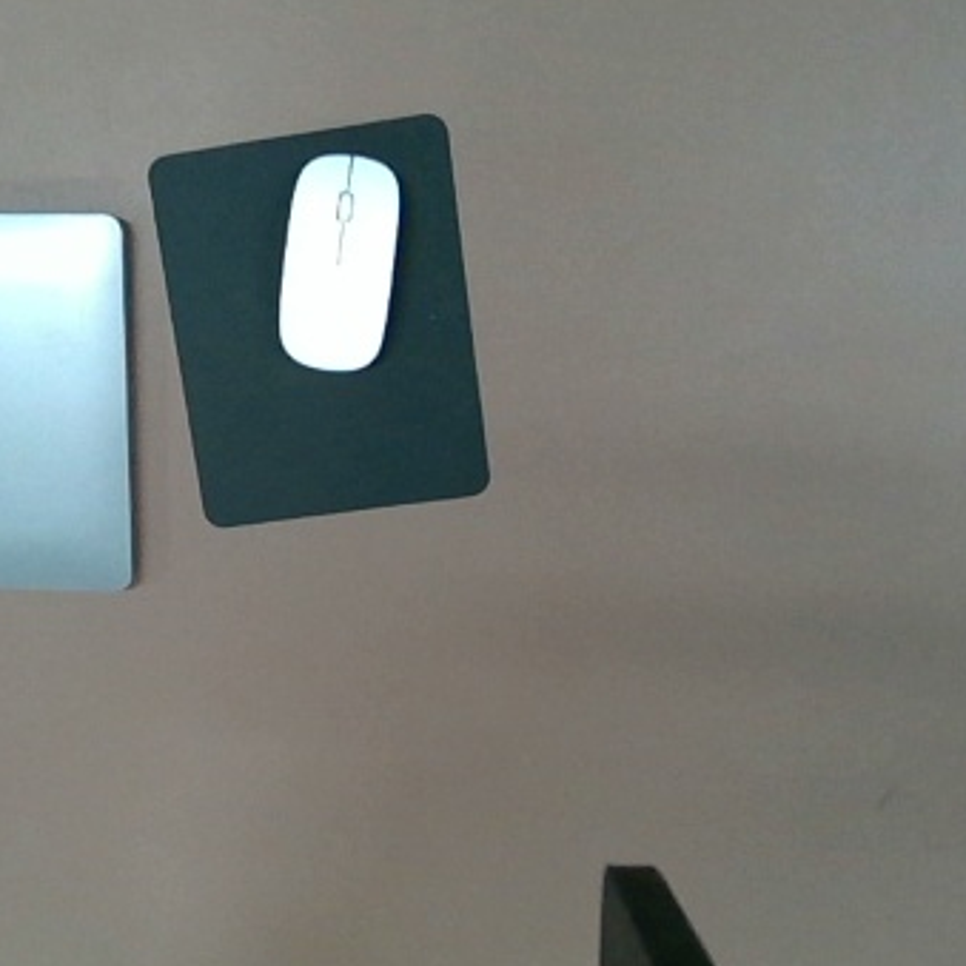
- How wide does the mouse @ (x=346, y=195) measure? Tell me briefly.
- I'd estimate 5.6 centimetres.
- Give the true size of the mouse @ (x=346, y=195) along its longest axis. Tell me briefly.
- Probably 11.2 centimetres.
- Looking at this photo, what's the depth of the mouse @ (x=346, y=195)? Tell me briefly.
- It's about 57.8 centimetres away.
